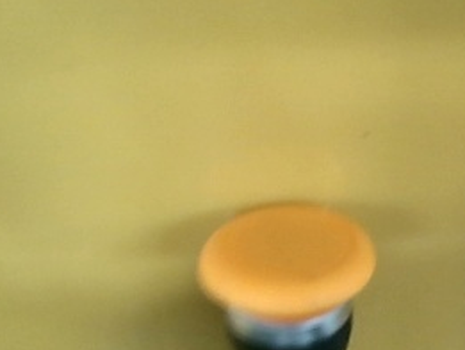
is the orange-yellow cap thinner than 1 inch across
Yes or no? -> no
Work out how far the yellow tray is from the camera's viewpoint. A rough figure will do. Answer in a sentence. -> The depth is 6 inches.
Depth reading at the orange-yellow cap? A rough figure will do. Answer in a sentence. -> The camera is 6 inches from the orange-yellow cap.
